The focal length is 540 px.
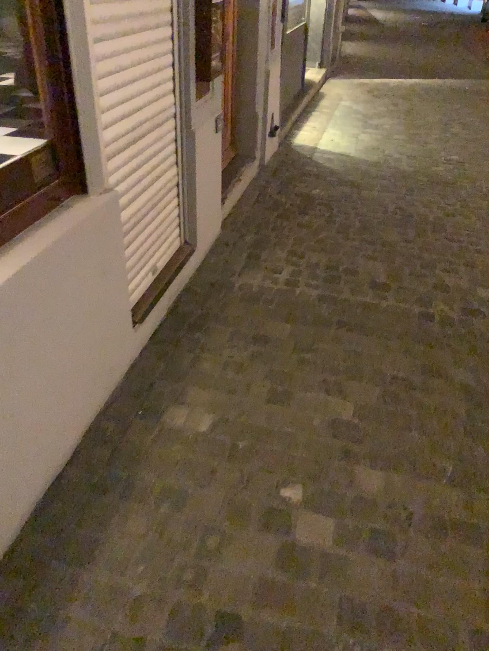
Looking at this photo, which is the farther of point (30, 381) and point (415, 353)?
point (415, 353)

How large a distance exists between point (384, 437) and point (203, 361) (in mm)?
723

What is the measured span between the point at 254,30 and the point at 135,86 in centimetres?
210

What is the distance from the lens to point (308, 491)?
1.58m

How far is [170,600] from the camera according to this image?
128 centimetres

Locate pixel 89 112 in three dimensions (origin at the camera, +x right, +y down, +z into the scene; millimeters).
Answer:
(-435, -583, 1518)

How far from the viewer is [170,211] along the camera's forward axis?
93.9 inches

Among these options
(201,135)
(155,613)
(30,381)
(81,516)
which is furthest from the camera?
(201,135)

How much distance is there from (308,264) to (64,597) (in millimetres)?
1965

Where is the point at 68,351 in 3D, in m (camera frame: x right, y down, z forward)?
(-0.50, 0.09, 1.53)

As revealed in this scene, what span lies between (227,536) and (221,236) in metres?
1.91

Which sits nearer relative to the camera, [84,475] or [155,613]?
[155,613]

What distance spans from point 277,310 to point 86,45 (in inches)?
52.1

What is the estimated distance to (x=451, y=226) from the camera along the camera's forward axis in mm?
3391

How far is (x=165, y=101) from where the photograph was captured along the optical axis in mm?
2145

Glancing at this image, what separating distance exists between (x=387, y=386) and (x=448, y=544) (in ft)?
2.15

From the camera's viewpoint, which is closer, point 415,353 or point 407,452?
point 407,452

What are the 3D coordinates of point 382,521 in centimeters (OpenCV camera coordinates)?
(39, 57, 151)

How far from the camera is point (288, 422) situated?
182cm

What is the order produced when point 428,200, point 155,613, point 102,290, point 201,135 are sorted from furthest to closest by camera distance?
point 428,200 > point 201,135 > point 102,290 > point 155,613

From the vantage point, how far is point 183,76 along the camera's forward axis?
2.27 metres

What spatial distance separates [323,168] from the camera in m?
4.26

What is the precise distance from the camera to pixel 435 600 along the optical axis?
4.34 ft
